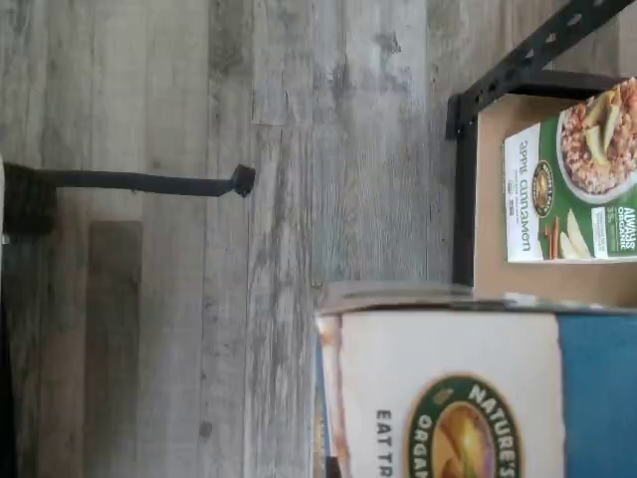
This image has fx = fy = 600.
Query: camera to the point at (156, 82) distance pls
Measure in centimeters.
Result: ~66.5 centimeters
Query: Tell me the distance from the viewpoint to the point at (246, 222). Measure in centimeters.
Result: ~66.5 centimeters
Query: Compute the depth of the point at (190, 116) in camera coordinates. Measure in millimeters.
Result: ~667 millimeters
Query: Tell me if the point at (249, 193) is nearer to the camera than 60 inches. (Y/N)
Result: Y
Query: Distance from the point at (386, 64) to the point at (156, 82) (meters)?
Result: ~0.260 meters
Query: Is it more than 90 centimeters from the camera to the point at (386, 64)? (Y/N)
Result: N
